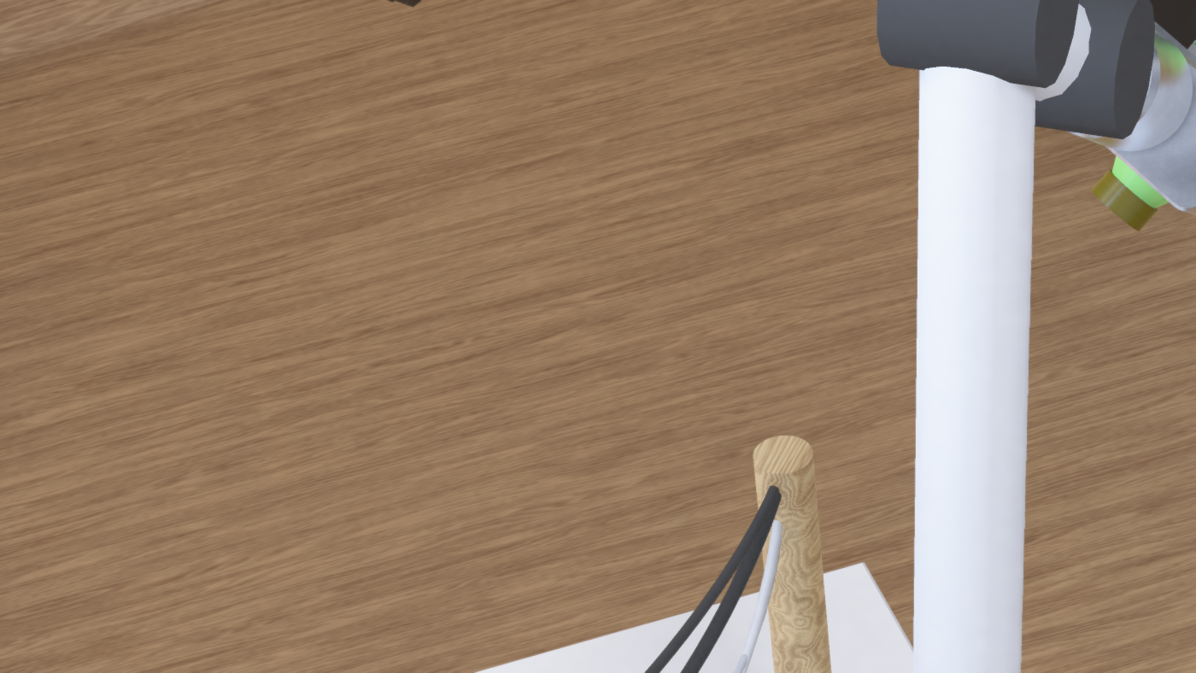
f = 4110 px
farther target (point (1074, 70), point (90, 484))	Point (90, 484)
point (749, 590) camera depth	3.49 m
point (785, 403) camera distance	3.68 m
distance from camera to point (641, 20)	4.19 m
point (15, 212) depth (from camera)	4.03 m
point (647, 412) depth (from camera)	3.69 m
